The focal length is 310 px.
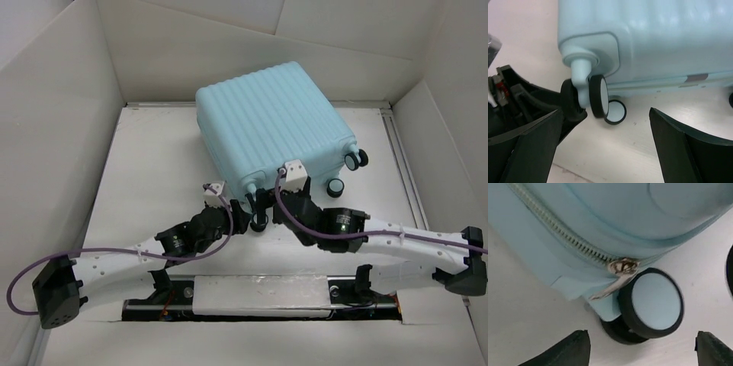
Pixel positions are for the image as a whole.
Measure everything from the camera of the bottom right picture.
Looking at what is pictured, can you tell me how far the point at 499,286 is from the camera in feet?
0.819

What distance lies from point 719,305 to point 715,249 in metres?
0.063

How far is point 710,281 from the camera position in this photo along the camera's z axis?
322mm

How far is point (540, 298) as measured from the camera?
25.8cm

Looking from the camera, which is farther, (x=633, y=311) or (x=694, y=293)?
(x=694, y=293)

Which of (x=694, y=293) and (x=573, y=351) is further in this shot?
(x=694, y=293)

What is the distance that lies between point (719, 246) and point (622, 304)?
0.163m

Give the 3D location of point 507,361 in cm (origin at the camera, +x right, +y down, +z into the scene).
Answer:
(-7.5, 6.5, 23.7)

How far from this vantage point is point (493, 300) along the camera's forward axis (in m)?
0.246

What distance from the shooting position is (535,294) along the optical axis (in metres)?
0.257

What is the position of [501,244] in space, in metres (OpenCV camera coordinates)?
(-0.083, -0.022, 0.257)

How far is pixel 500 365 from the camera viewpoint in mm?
235

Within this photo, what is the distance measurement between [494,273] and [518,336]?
0.169 feet

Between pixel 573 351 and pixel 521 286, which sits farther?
pixel 521 286

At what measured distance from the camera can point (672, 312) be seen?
0.791 feet

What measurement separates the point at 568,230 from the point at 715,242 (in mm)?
181

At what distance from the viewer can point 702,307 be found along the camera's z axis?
310 mm

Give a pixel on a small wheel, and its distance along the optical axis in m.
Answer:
(651, 303), 0.237 m
